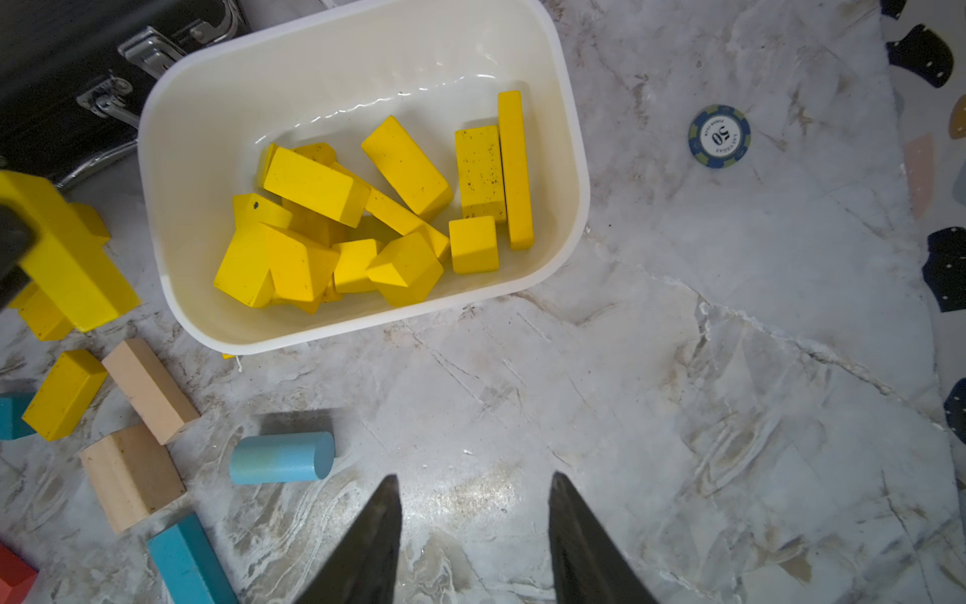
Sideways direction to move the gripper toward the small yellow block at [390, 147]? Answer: Left.
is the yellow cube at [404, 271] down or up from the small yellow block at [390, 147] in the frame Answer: Down.
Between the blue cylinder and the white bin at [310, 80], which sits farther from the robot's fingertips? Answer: The white bin.
